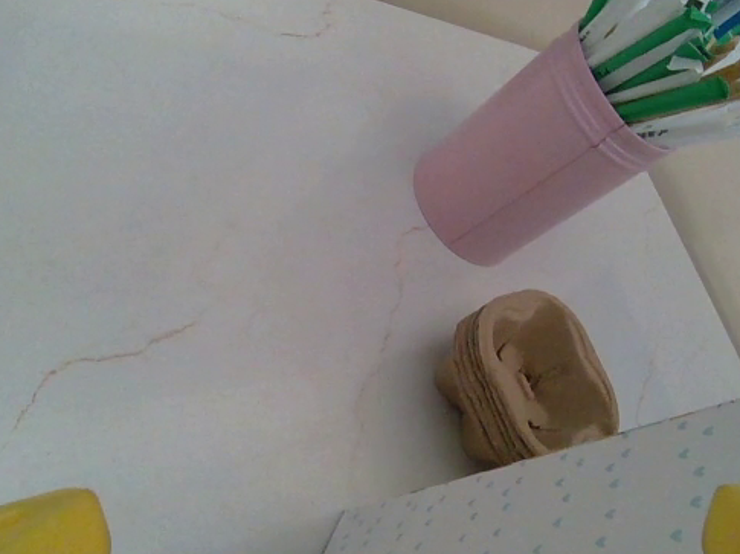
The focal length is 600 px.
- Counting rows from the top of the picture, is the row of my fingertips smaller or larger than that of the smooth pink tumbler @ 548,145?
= larger
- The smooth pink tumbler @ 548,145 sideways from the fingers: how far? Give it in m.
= 0.091 right
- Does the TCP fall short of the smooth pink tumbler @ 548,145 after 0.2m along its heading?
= yes
